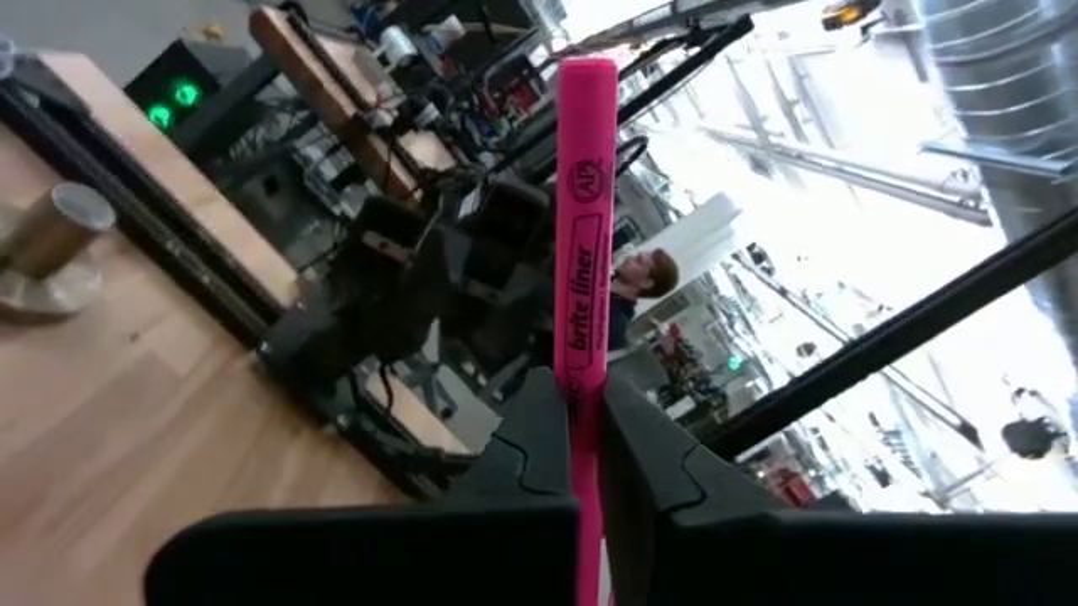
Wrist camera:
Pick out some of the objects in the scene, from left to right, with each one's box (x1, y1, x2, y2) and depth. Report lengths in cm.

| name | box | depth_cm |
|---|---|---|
| metal cylinder | [0, 183, 116, 281] | 35.8 |
| black metal beam | [0, 82, 266, 347] | 49.9 |
| black metal beam | [5, 56, 283, 325] | 48.7 |
| black device with green lights | [125, 39, 261, 148] | 168.0 |
| black metal beam | [170, 54, 280, 157] | 145.4 |
| black metal beam | [286, 12, 428, 192] | 153.1 |
| black metal beam | [697, 209, 1078, 460] | 58.3 |
| black metal beam | [734, 254, 984, 451] | 375.2 |
| silver ventilation duct | [916, 0, 1078, 369] | 207.9 |

